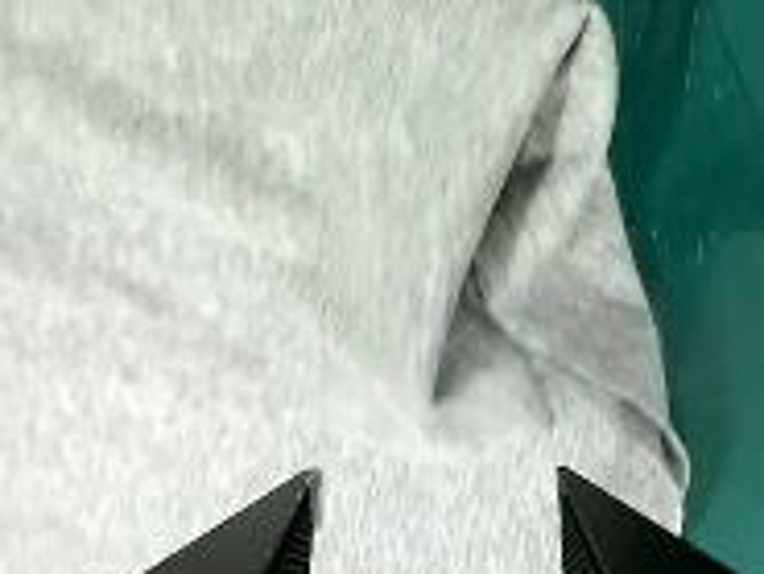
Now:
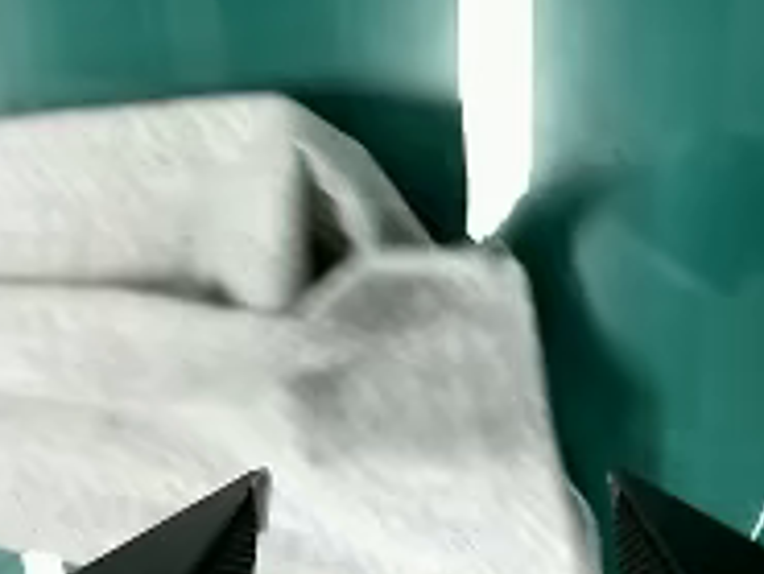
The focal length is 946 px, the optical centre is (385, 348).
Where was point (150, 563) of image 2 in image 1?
on the gripper
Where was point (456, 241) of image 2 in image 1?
moved
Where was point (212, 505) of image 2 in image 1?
on the gripper
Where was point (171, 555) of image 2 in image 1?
on the gripper
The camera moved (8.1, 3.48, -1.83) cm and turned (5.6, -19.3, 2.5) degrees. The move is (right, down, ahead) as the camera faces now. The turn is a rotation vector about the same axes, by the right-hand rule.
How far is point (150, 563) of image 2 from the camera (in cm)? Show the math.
Same point in image 1: it moves with the camera, so can't triangulate
Estimated depth ≈ 12.7 cm
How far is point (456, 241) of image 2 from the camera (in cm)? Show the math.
Same point in image 1: it moved, so can't triangulate
Estimated depth ≈ 25.0 cm
